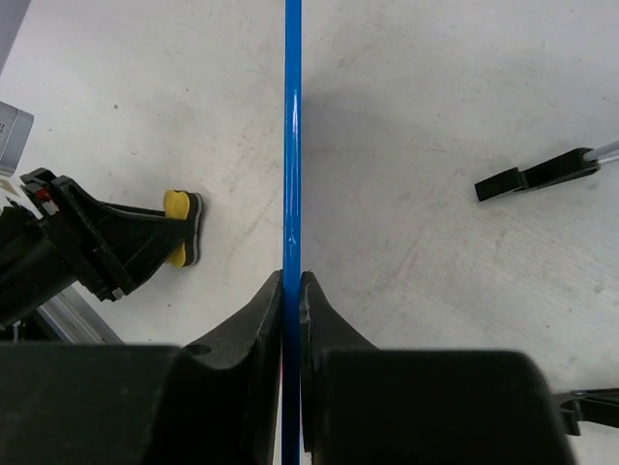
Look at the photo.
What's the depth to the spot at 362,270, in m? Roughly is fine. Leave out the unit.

0.31

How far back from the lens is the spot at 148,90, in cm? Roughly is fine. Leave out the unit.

42

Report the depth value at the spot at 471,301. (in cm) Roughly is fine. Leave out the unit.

27

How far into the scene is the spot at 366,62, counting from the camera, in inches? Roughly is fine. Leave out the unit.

13

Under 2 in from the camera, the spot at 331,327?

No

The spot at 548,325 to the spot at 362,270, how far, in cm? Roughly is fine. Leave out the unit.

13

